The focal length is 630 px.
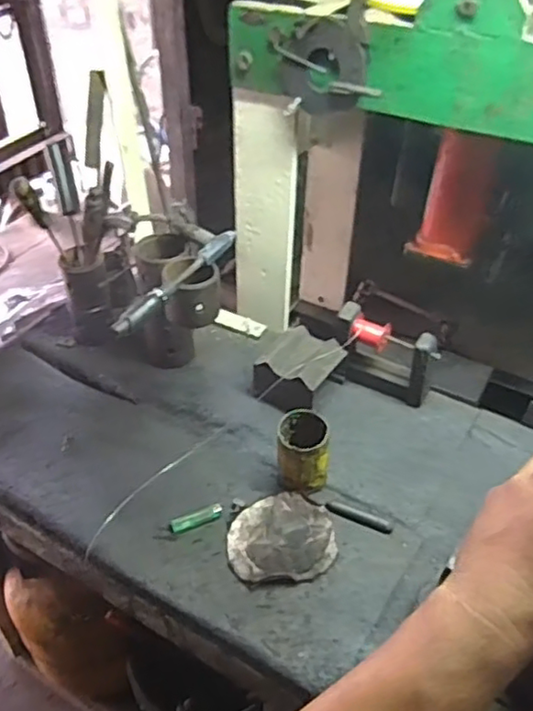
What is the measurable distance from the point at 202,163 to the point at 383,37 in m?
1.68

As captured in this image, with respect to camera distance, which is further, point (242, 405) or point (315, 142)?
point (315, 142)

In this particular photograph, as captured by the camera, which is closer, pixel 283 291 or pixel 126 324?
pixel 126 324

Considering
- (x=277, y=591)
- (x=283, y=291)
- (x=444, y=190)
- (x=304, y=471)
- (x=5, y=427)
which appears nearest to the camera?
(x=277, y=591)

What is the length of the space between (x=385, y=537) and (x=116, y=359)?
23.48 inches

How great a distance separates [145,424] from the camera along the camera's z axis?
1067 mm

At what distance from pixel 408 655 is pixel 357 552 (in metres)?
0.55

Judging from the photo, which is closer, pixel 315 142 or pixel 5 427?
pixel 5 427

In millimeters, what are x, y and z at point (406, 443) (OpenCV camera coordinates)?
(231, 150, 1060)

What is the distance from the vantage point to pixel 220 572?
0.86m

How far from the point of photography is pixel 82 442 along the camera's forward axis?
1042 millimetres

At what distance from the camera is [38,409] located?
1110 mm

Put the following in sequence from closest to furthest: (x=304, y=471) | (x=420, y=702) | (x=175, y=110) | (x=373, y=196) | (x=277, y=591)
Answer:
(x=420, y=702), (x=277, y=591), (x=304, y=471), (x=373, y=196), (x=175, y=110)

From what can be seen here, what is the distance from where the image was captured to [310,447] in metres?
0.91

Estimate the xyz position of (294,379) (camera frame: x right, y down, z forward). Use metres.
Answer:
(0.044, 0.043, 1.040)

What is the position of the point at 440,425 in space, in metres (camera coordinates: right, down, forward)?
(0.293, 0.123, 1.089)

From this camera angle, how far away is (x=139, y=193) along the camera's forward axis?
121.7 centimetres

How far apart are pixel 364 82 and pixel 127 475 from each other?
698mm

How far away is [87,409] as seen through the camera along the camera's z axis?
109.2cm

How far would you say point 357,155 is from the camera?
1.48m

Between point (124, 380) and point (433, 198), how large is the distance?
663 millimetres

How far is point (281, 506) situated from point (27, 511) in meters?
0.40

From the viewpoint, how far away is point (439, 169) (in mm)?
1207
